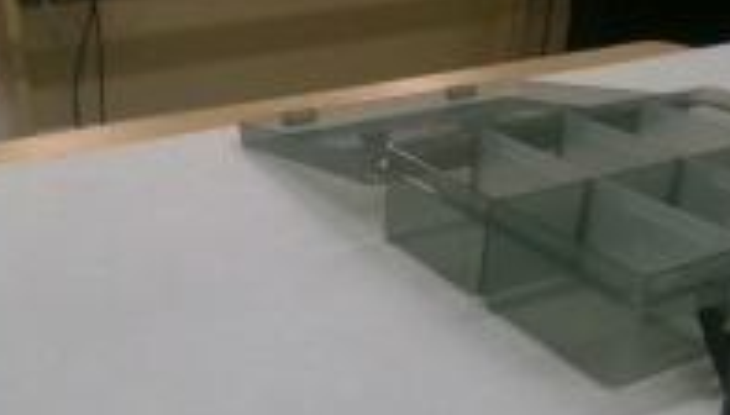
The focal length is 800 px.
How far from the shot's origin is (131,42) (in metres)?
1.534

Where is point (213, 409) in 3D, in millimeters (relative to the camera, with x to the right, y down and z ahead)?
(-45, 59, 229)

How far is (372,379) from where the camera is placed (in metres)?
0.247

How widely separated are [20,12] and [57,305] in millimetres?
1325

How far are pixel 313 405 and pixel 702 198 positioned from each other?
178 millimetres

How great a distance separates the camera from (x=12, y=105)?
1536 millimetres

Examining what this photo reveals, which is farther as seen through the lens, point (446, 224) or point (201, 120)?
point (201, 120)

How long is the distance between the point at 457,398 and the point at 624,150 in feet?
0.514

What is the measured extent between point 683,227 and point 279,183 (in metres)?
0.184

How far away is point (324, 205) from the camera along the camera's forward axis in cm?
37.0

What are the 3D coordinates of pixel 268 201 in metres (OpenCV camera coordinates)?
(-0.045, -0.002, 0.371)

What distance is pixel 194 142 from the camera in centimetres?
44.2

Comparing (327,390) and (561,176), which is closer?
(327,390)

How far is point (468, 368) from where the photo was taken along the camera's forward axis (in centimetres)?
25.6

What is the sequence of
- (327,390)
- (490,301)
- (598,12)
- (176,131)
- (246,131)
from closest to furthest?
1. (327,390)
2. (490,301)
3. (246,131)
4. (176,131)
5. (598,12)

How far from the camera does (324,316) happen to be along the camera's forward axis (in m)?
0.280

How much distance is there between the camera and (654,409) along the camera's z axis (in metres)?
0.243
